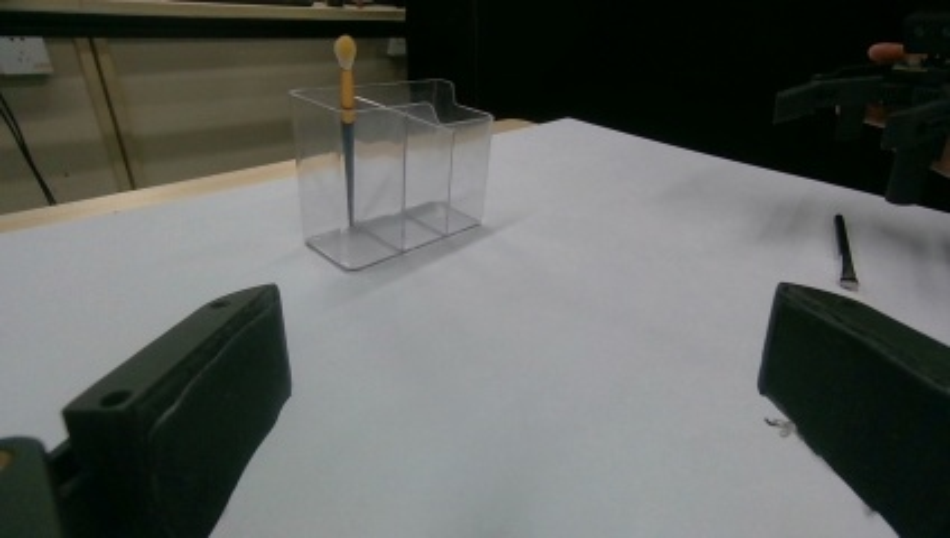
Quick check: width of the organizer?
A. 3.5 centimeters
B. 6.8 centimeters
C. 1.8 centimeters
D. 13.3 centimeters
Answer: D
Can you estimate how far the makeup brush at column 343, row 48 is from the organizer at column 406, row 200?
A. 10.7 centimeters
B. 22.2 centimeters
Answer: A
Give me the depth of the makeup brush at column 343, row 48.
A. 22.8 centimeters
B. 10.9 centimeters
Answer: A
